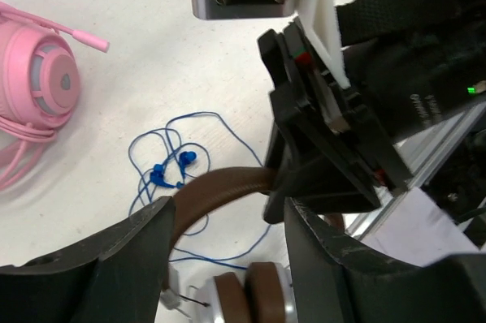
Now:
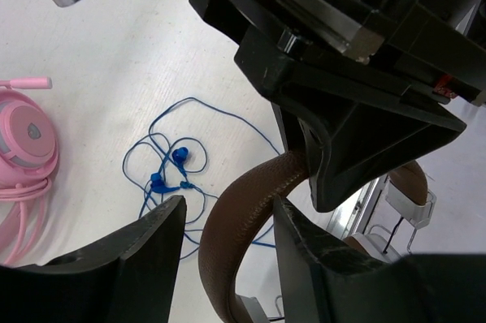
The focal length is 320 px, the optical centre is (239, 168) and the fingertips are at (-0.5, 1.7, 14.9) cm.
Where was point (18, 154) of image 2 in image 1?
[44, 96]
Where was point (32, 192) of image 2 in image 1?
[37, 136]
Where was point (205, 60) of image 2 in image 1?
[239, 86]
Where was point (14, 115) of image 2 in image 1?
[56, 60]
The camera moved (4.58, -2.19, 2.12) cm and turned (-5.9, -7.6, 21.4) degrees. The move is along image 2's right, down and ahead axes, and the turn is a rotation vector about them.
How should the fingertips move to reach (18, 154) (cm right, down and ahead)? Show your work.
In image 1: (44, 96)
Lens distortion: small
Corrected for the turn = (44, 96) rotated by (5.9, 7.6, -21.4) degrees = (77, 133)
Disparity in x = 77 - 18 = 59 px
Pixels from centre = 77 - 239 = -162 px
Depth = (focal length * move right - pixels from centre * move ahead) / disparity = (320 * 4.58 - (-162) * 2.12) / 59 = (1465.6 - (-343.44)) / 59 = 1809.04 / 59 = 30.7 cm
Right of the camera ≈ -21.5 cm
Down from the camera ≈ -1.4 cm
From the fingertips = (right, down, depth) - fingertips = (-21.5, -1.4, 30.7) - (-0.5, 1.7, 14.9) = (-21.0, -3.1, 15.8) cm
Is that point where the fingertips would close? no
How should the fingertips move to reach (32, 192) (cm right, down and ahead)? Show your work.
In image 1: (37, 136)
Lens distortion: small
Corrected for the turn = (37, 136) rotated by (5.9, 7.6, -21.4) degrees = (87, 170)
Disparity in x = 87 - 32 = 55 px
Pixels from centre = 87 - 239 = -152 px
Depth = (focal length * move right - pixels from centre * move ahead) / disparity = (320 * 4.58 - (-152) * 2.12) / 55 = (1465.6 - (-322.24)) / 55 = 1787.84 / 55 = 32.5 cm
Right of the camera ≈ -21.2 cm
Down from the camera ≈ 2.5 cm
From the fingertips = (right, down, depth) - fingertips = (-21.2, 2.5, 32.5) - (-0.5, 1.7, 14.9) = (-20.7, 0.8, 17.6) cm
Is that point where the fingertips would close? no
